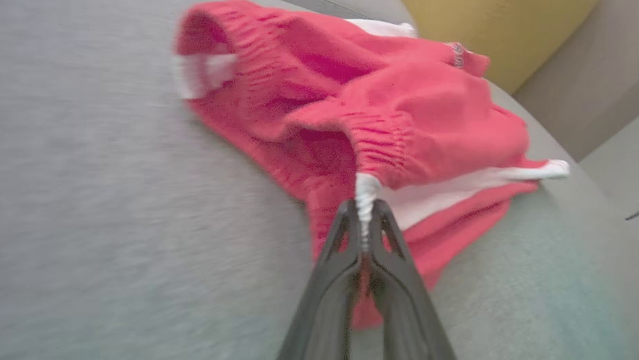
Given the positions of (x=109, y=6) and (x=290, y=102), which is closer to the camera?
(x=290, y=102)

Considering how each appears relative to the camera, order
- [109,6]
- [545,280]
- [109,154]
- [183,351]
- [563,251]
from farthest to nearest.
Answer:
1. [563,251]
2. [545,280]
3. [109,6]
4. [109,154]
5. [183,351]

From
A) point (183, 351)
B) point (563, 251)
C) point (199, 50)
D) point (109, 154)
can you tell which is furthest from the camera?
point (563, 251)

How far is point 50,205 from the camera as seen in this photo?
0.118 meters

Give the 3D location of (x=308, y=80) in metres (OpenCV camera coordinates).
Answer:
(-0.005, -0.047, 0.161)

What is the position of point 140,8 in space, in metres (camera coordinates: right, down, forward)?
(-0.108, -0.104, 0.215)

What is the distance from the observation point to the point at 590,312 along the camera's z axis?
0.775 feet

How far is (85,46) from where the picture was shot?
0.560ft

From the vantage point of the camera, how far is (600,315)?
0.787 ft

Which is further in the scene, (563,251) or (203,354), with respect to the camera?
(563,251)

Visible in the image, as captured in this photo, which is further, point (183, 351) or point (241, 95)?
point (241, 95)

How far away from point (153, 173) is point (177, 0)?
0.160m

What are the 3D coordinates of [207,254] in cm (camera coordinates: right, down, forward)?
(-4.1, 2.8, 13.1)

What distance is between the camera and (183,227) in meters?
0.133

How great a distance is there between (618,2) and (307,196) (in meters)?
0.920

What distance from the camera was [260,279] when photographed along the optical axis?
134 millimetres

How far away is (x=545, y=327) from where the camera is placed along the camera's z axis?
20.2cm

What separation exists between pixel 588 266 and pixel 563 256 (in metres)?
0.039

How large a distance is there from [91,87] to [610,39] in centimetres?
94.4

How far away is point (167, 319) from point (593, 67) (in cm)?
94.4

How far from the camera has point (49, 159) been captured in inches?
5.01

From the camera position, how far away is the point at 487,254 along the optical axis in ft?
0.707

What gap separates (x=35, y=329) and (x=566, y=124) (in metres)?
0.964
